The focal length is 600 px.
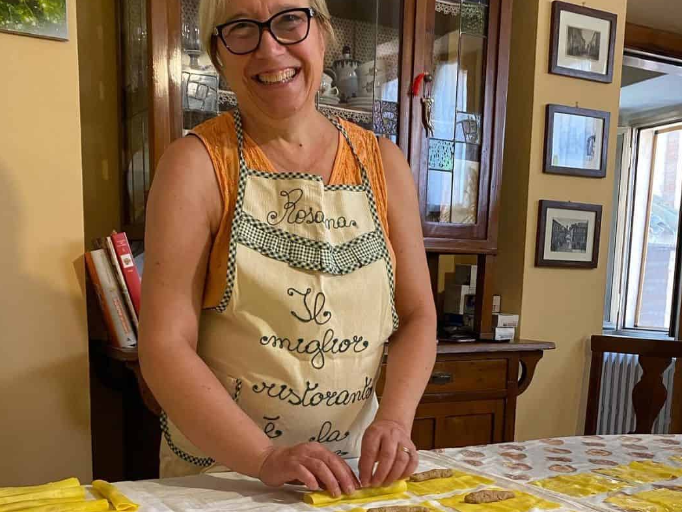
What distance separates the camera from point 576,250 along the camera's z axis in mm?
2497

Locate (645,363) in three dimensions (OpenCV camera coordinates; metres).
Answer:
(0.94, 0.33, 1.84)

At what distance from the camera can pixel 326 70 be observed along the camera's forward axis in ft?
6.77

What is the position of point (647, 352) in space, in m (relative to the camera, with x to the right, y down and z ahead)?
(0.95, 0.30, 1.86)

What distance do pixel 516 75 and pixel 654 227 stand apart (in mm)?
3018

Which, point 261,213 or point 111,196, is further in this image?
point 111,196

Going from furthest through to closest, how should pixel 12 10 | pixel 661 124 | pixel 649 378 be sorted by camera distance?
pixel 661 124 → pixel 649 378 → pixel 12 10

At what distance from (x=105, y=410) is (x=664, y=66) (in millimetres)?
3191

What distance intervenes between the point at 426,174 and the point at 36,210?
4.08 ft

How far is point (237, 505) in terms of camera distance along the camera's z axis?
2.40 feet

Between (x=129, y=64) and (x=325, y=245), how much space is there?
1322 mm

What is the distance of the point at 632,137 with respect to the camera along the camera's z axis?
494cm

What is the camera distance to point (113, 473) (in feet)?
6.89

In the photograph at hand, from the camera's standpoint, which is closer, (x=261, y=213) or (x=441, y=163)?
(x=261, y=213)

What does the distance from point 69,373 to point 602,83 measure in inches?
89.7

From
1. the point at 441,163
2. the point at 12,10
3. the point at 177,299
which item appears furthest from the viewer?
the point at 441,163

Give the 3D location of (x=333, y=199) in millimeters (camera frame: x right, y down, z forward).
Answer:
(-11, -86, 920)

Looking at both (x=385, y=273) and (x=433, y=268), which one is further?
(x=433, y=268)

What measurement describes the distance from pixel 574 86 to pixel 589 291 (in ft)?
2.82

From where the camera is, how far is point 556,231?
2.44 meters

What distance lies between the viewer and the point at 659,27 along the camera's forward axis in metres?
3.05

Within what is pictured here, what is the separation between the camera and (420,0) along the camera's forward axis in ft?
6.76

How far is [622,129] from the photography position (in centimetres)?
502
